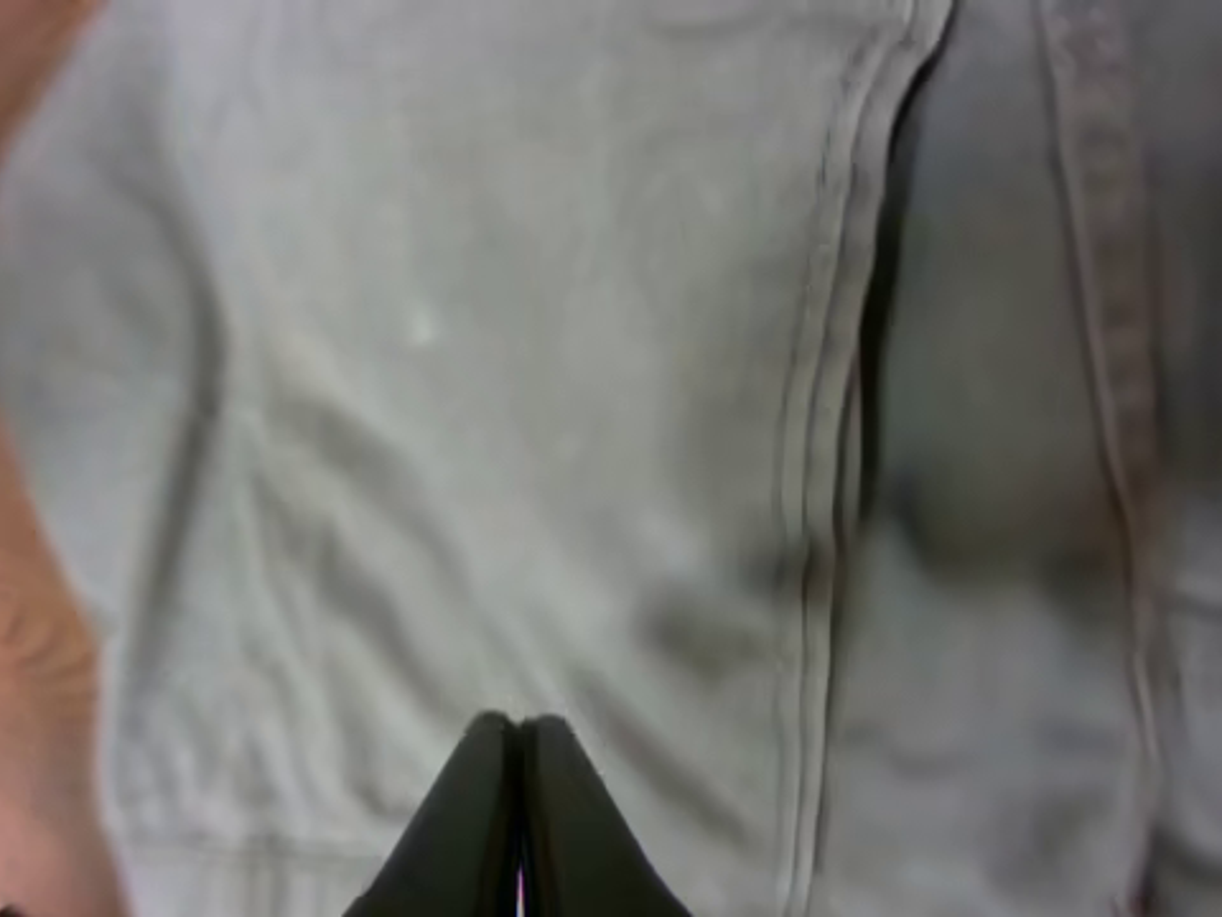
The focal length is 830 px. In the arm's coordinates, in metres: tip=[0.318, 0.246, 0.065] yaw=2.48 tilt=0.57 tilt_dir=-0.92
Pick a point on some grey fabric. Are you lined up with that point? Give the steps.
Grey fabric: at (477, 383)
Where the gripper would land: (734, 538)
Offset right in the picture ≈ -0.061 m
Offset up in the picture ≈ 0.023 m
Picture right, in the arm's axes = (cos(yaw), sin(yaw)) = (cos(2.48), sin(2.48)) = (-0.789, 0.614)
Picture up, in the arm's axes = (-sin(yaw), cos(yaw)) = (-0.614, -0.789)
Move = offset right × picture right + offset up × picture up = -0.061 × (-0.789, 0.614) + 0.023 × (-0.614, -0.789) = (0.034, -0.056) m
New position = tip + move = (0.318, 0.246) + (0.034, -0.056) = (0.352, 0.190) m
Length of the move = √(0.034² + (-0.056)²) = 0.066 m
Lined up (within 0.02 m)? 0.066 ≥ 0.02, so no
